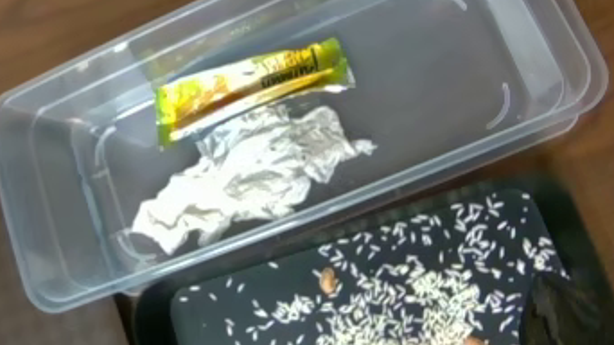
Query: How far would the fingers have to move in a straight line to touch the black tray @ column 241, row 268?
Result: The Euclidean distance from the gripper fingertips to the black tray @ column 241, row 268 is 31 centimeters.
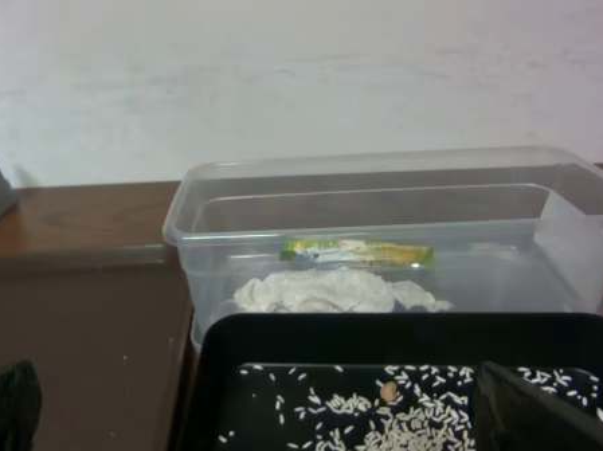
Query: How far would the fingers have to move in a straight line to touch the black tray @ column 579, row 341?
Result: The Euclidean distance from the gripper fingertips to the black tray @ column 579, row 341 is 29 centimeters.
